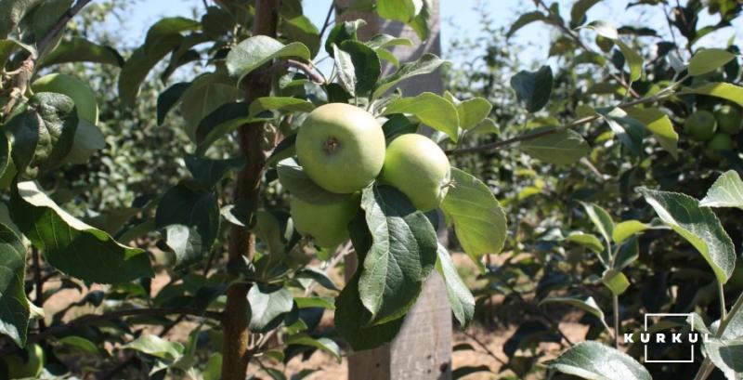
| the apple cluster seen at x=360, y=164_width | 4.2 inches. |
| width (the unripe apple seen at x=341, y=148) | 2.4 inches. |
| max dimension of the shaded leaf seen at x=73, y=241 | 4.2 inches. |
| spatial distance the unripe apple seen at x=341, y=148 to the apple cluster seen at x=360, y=164 | 0.7 inches. |
